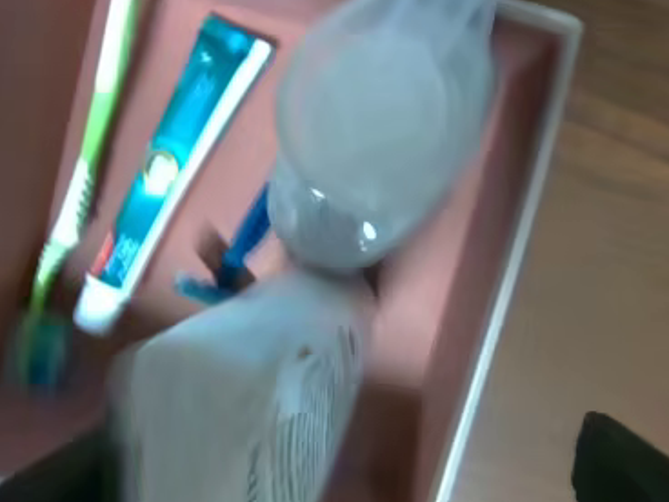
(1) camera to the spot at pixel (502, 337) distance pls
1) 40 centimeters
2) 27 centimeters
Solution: 2
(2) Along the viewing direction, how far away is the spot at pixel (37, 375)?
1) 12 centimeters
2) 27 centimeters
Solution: 2
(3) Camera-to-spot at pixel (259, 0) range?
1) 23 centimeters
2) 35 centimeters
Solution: 1
